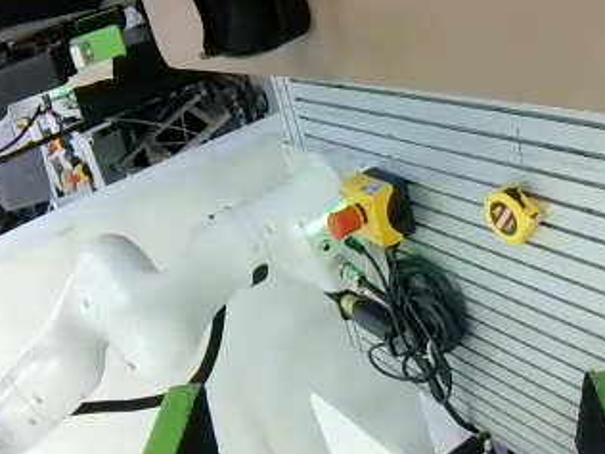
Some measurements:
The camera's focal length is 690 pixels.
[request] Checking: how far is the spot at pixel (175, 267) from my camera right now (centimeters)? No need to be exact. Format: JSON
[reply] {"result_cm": 94}
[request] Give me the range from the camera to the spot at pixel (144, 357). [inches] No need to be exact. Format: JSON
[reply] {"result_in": 34}
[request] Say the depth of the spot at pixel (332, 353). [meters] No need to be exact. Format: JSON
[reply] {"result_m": 1.82}
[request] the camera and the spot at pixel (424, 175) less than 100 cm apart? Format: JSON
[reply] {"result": true}
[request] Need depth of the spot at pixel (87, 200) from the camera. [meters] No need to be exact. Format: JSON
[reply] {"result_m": 2.03}
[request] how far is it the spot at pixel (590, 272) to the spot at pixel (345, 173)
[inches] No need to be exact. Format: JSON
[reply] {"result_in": 17}
